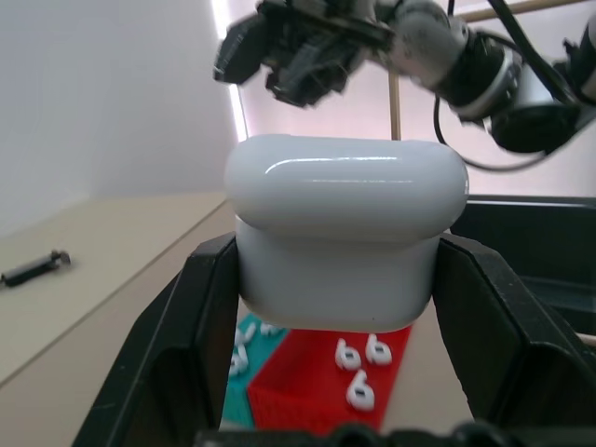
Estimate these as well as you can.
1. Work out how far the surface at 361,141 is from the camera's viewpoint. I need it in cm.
8.0
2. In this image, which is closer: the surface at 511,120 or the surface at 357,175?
surface at 357,175
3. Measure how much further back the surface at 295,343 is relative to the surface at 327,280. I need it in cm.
17.1
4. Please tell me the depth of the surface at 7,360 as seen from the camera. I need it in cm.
30.5
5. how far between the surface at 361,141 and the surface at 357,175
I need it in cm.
1.1
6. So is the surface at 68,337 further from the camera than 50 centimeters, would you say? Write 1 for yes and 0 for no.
0
